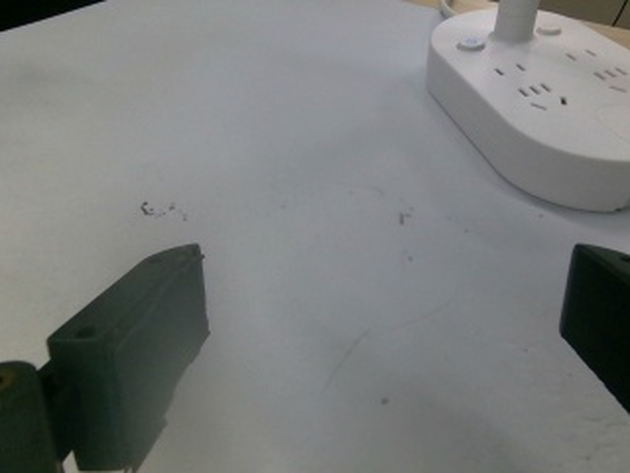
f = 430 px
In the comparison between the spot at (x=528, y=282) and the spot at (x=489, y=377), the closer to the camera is the spot at (x=489, y=377).
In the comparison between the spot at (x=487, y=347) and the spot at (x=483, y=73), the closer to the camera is the spot at (x=487, y=347).
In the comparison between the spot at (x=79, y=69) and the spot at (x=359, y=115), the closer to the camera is the spot at (x=359, y=115).
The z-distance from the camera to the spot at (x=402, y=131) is 24.8 cm.
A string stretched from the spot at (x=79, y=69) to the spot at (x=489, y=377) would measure 37.8 cm.
